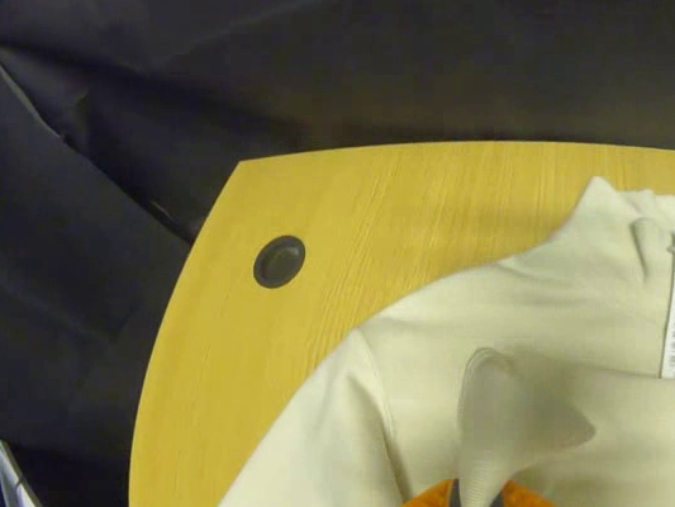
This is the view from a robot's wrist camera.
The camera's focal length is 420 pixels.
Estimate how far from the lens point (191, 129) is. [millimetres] roughly 497 mm
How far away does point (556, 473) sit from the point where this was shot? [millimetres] roughly 172 mm
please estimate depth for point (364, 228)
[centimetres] roughly 36.8 cm
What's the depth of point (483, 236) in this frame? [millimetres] roughly 308 mm
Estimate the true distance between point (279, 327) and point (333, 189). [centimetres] roughly 16.8 cm
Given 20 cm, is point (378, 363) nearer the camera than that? no
